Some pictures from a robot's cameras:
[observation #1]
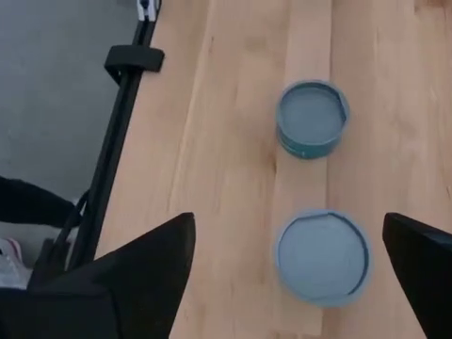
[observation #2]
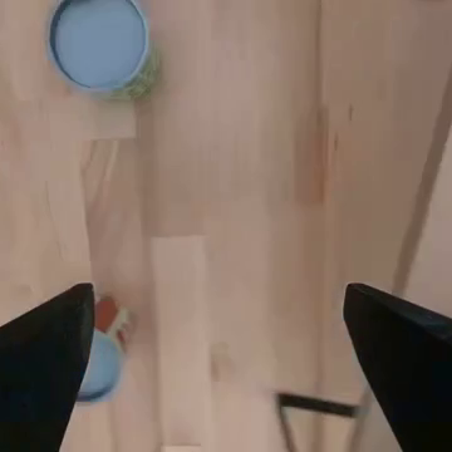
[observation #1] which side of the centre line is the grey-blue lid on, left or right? Right.
